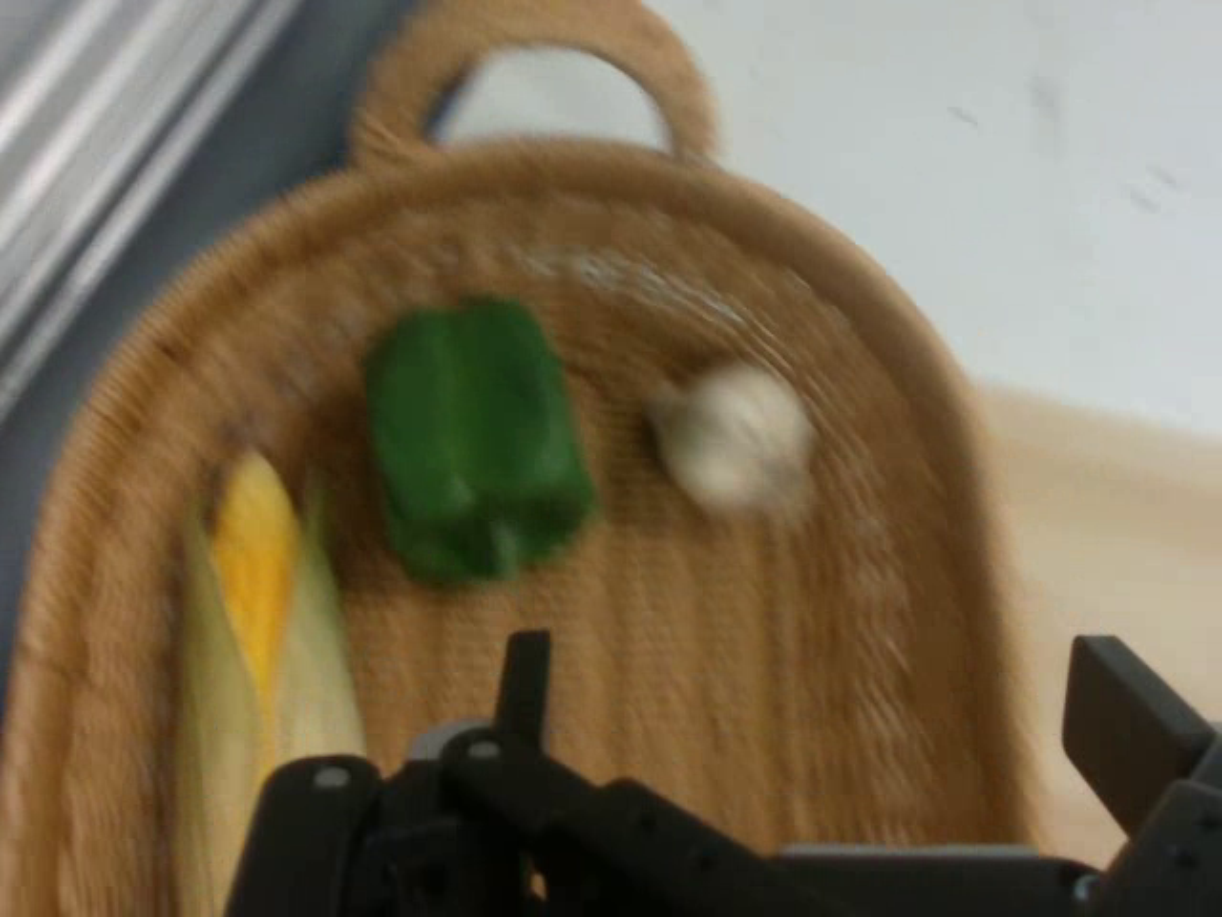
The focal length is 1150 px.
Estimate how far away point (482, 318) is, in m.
0.348
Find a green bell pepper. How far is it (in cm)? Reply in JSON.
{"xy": [478, 449], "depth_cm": 32.9}
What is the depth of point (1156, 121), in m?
0.456
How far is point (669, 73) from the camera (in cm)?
32.3
